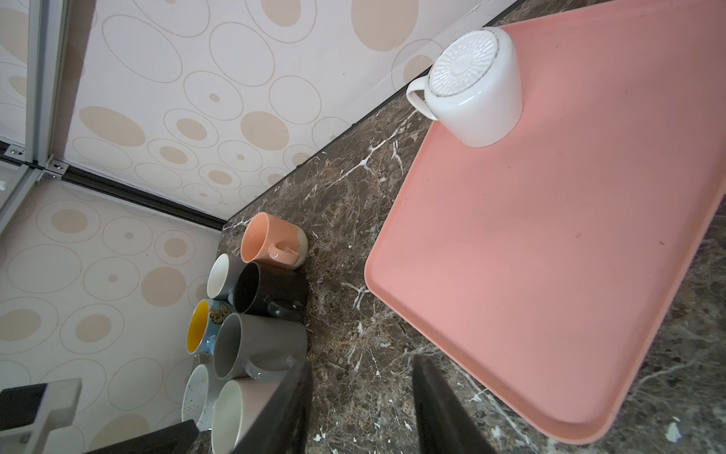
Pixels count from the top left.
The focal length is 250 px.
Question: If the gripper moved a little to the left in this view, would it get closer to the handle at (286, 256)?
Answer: yes

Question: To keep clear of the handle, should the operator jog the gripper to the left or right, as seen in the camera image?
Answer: right

